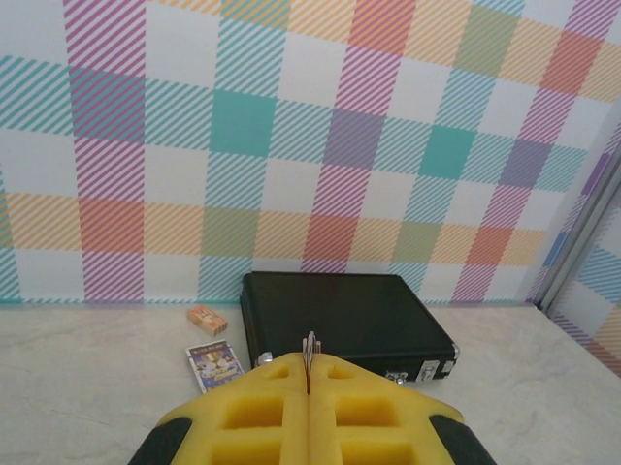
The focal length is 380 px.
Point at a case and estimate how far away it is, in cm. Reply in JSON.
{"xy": [340, 310], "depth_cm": 58.1}
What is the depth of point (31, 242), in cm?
54.9
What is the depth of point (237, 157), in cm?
56.8
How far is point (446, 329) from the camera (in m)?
0.701
